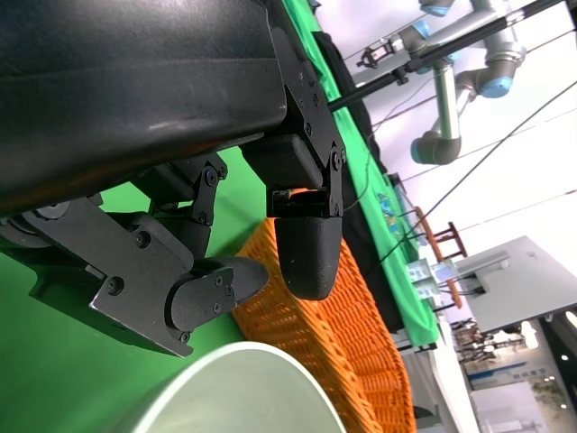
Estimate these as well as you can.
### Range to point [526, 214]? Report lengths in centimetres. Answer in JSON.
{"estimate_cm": 173.0}

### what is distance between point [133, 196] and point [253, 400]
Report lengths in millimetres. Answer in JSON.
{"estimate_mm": 170}

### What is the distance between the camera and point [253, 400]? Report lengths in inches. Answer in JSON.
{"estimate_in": 8.2}

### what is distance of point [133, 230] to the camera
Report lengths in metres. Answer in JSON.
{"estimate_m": 0.081}

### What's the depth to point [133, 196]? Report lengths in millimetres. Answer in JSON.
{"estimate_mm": 268}

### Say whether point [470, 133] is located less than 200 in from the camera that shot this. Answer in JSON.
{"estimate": true}

